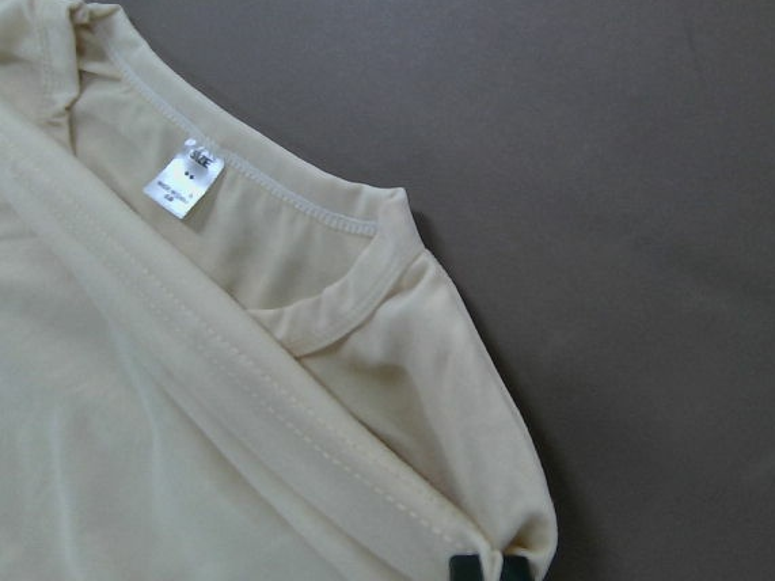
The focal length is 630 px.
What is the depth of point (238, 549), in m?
0.204
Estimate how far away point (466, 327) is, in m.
0.187
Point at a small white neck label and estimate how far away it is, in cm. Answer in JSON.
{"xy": [185, 179], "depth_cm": 23.1}
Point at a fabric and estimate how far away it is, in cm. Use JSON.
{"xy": [251, 390], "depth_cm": 19.4}
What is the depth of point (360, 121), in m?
0.212
